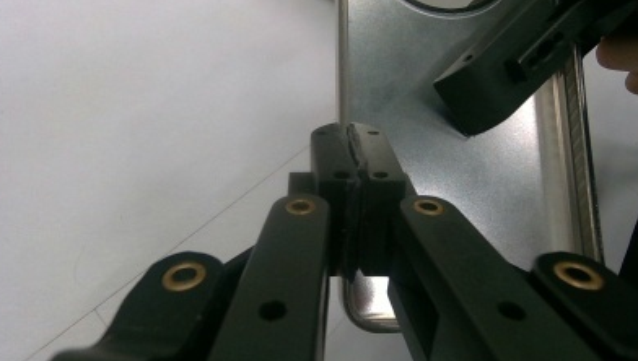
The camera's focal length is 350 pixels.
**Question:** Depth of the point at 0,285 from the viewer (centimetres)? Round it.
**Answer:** Roughly 17 cm from the viewpoint.

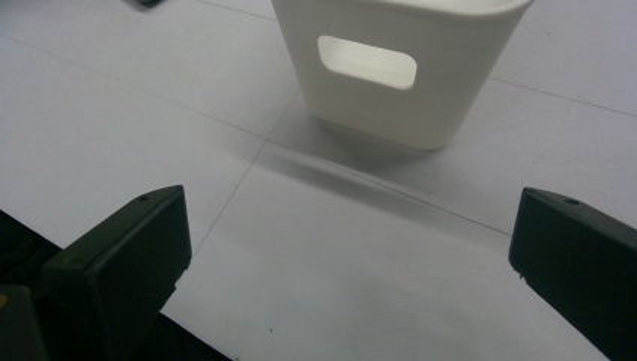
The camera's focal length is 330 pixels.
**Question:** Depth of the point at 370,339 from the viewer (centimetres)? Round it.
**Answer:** Roughly 15 cm from the viewpoint.

